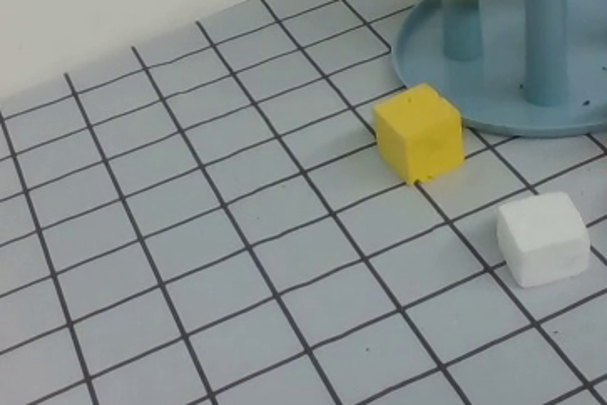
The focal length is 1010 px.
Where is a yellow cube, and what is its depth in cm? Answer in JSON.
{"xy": [418, 124], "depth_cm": 52.9}
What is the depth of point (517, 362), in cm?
44.6
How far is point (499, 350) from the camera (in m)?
0.453
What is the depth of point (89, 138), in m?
0.627
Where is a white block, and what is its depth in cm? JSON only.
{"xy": [542, 233], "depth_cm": 46.5}
